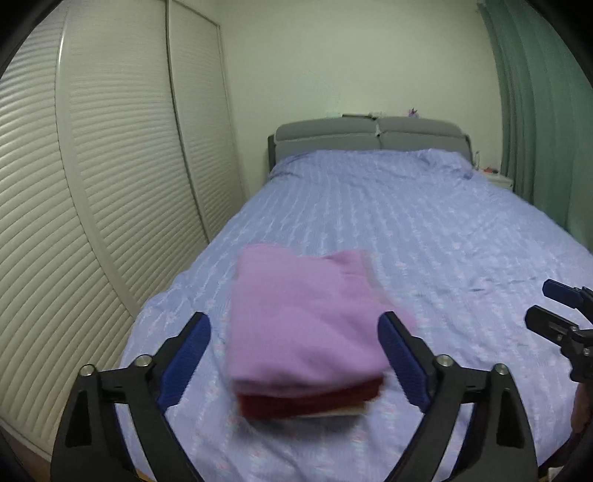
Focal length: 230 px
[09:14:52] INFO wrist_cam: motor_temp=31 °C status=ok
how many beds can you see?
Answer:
just one
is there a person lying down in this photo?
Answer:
no, nobody's lying there
For the louvred wardrobe doors seen at (111, 167) and the grey padded headboard seen at (371, 137), whose distance to the camera is larger?
Answer:
grey padded headboard
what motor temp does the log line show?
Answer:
31 °C
For this image, determine the depth of point (428, 126). In millimeters, please. Number only.
Answer:
1547
Looking at this photo, what's the depth of the bed seen at (426, 230) in millimeters? Number only.
Answer:
649
Which sits in front relative to the camera, point (374, 72) or point (145, 157)?
Answer:
point (145, 157)
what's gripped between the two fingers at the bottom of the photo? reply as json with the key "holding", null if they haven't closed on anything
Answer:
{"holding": null}
